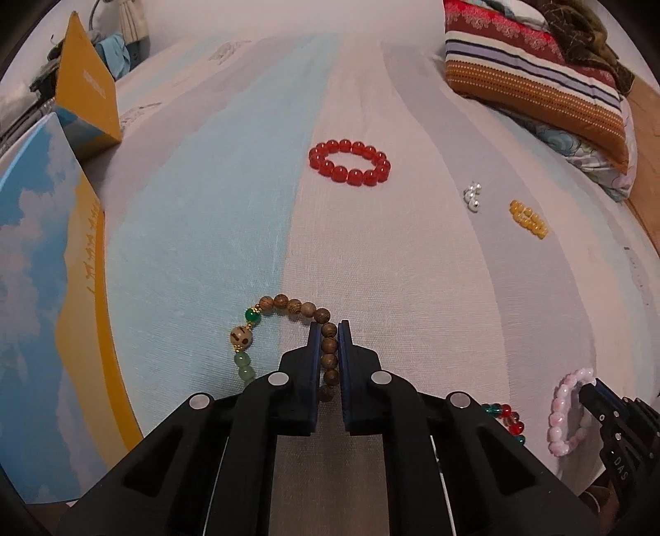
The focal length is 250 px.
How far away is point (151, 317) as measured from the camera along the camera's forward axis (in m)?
0.128

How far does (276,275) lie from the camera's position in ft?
0.499

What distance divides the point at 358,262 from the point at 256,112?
0.894 ft

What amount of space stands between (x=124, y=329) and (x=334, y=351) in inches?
5.30

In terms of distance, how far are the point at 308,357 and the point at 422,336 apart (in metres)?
0.080

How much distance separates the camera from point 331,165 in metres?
0.206

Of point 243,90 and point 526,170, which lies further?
point 243,90

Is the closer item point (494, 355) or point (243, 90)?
point (494, 355)

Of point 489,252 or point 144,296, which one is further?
point 489,252

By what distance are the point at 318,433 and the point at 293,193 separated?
0.167 metres

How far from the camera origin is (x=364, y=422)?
62mm

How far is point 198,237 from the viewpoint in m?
0.162

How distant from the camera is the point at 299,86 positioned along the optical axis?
371 millimetres

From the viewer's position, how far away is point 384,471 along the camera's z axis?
0.321 ft

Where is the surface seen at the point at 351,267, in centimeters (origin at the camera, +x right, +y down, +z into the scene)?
(1.4, -0.2, 16.0)

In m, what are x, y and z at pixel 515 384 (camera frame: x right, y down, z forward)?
(0.127, 0.077, 0.125)

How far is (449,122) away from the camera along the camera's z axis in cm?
35.1
